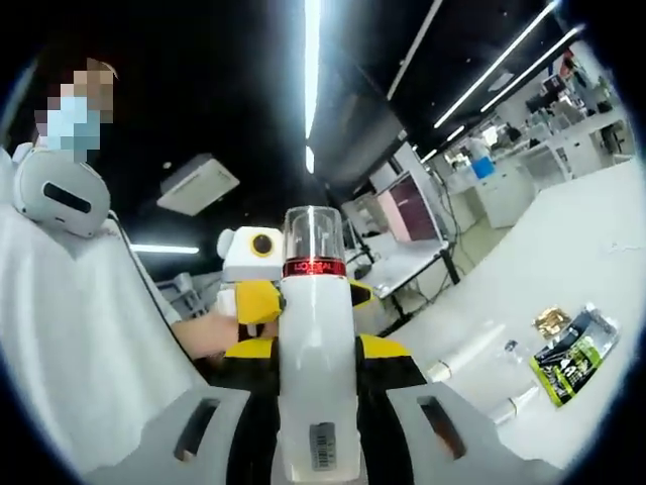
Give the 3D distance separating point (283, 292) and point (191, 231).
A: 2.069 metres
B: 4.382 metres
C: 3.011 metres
B
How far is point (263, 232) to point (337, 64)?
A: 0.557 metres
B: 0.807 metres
A
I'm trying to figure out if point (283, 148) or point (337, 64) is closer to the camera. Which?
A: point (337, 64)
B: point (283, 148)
A
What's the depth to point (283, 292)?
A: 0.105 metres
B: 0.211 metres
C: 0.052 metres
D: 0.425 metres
A
